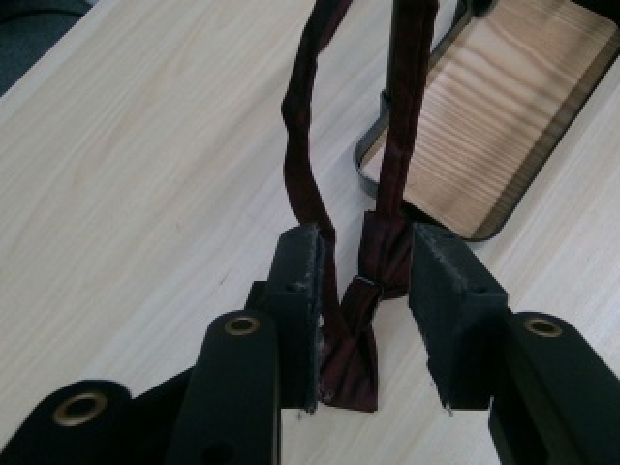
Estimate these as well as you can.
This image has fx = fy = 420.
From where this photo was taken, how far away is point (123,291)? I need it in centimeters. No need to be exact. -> 29 centimeters
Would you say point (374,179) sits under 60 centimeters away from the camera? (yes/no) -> yes
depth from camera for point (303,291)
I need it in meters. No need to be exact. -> 0.08 meters
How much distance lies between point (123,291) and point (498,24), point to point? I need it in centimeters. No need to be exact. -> 32 centimeters
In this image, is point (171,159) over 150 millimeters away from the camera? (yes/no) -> yes
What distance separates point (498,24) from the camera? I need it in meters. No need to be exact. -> 0.29 meters
